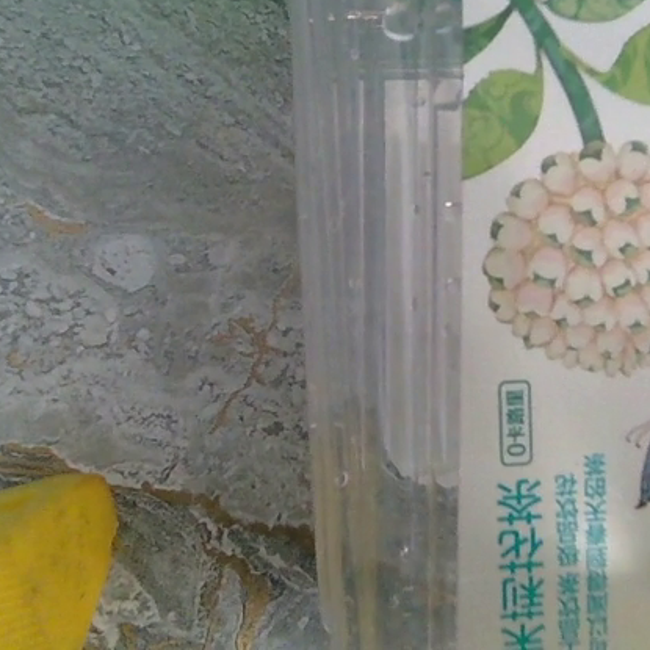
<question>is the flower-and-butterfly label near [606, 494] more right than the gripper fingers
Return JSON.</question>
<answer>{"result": true}</answer>
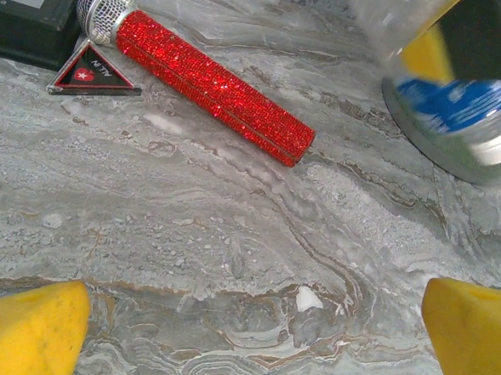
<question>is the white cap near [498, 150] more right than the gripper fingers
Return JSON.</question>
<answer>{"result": true}</answer>
